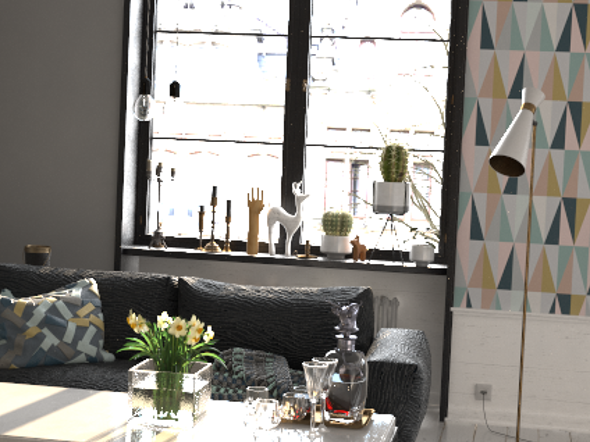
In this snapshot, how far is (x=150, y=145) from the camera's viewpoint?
6.85m

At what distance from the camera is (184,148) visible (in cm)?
3853

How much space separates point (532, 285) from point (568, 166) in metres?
0.64

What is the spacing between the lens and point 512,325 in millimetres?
6324

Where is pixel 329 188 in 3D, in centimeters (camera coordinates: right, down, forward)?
(105, -101, 3775)

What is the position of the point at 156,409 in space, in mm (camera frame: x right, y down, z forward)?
(-435, 593, 3888)

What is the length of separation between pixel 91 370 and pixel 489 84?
2.52 m

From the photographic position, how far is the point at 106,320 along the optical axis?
5520mm

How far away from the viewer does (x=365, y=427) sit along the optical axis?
13.1ft

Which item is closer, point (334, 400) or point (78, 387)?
point (334, 400)

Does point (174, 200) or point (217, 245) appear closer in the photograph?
point (217, 245)

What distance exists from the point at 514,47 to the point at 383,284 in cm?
146

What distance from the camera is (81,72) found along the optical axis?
6.67 metres

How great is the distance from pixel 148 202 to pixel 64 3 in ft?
3.86

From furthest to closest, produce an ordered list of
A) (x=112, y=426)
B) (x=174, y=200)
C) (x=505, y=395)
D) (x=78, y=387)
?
(x=174, y=200) → (x=505, y=395) → (x=78, y=387) → (x=112, y=426)

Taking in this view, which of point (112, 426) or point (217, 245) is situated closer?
point (112, 426)

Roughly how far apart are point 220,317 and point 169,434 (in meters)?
1.63

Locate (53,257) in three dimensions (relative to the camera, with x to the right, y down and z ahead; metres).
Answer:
(-1.32, 0.20, 6.76)

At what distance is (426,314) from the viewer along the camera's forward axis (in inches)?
263

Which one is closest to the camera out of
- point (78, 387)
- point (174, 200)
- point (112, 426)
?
point (112, 426)

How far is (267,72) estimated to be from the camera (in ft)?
124

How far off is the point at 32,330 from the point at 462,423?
7.69ft

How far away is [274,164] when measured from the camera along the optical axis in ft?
125
